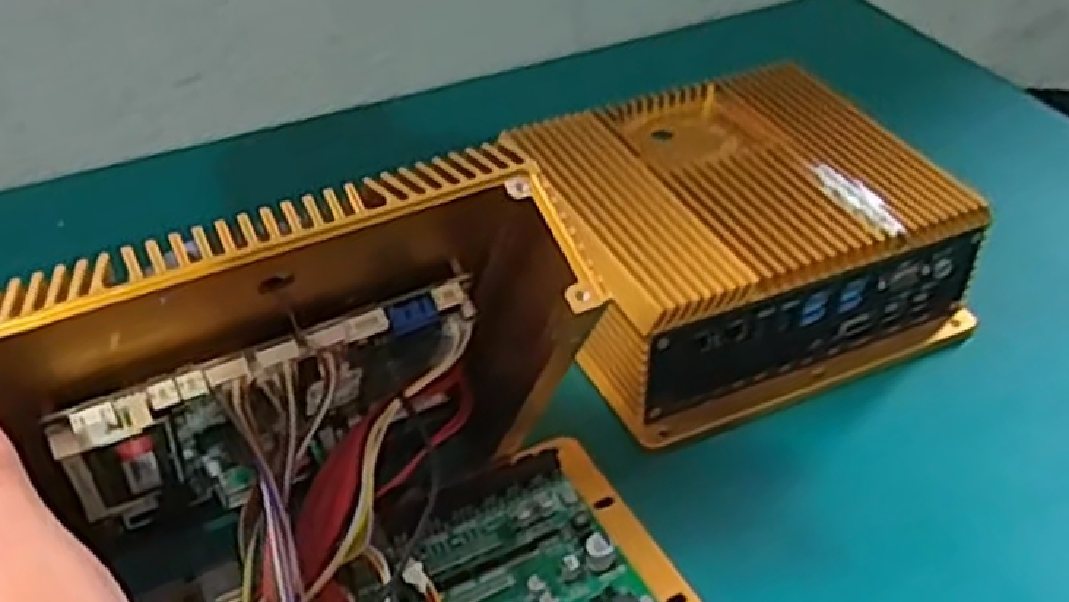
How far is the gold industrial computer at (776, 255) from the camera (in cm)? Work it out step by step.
Edges: (577, 355), (991, 218)
True span ~ 21.7 cm
Span in the image = sqrt((991 - 577)**2 + (355 - 218)**2) = 436 px
Focal length ~ 1060 px
Depth = focal length * true span / span in the image = 1060 * 21.7 / 436 = 52.8 cm
